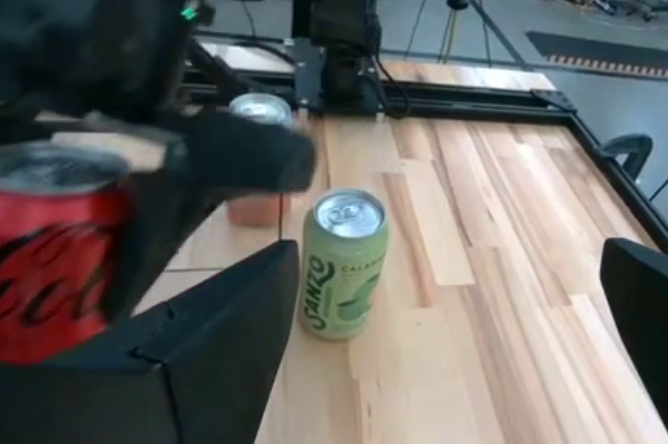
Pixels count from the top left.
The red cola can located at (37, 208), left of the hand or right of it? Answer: left
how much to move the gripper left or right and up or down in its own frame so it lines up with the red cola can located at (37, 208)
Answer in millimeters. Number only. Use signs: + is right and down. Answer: [-147, 20]
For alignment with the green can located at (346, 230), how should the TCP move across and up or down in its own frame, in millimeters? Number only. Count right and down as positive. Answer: [-57, 109]
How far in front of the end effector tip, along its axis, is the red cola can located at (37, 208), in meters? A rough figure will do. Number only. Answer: 0.07
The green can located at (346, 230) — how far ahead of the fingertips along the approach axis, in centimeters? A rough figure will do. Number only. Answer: 22
